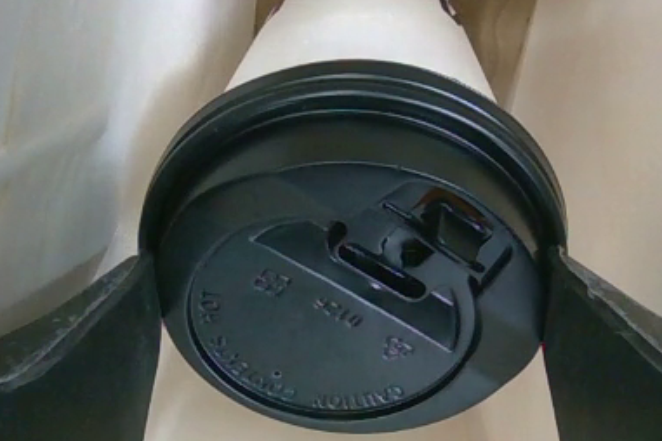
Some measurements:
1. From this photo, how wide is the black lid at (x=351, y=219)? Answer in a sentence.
It measures about 7.4 centimetres.
